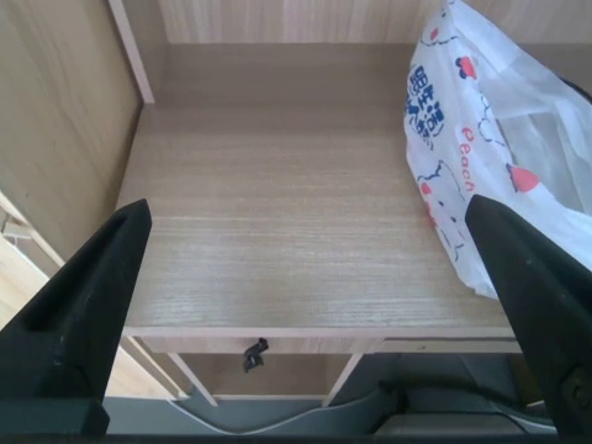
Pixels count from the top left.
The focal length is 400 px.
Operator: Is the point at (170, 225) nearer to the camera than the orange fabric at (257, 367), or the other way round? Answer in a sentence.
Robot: I don't see any orange fabric in this image.
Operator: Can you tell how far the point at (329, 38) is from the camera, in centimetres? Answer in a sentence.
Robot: The depth of the point at (329, 38) is 64.8 centimetres.
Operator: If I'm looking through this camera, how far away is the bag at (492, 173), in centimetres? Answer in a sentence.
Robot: In this image, the depth of the bag at (492, 173) is roughly 37.6 centimetres.
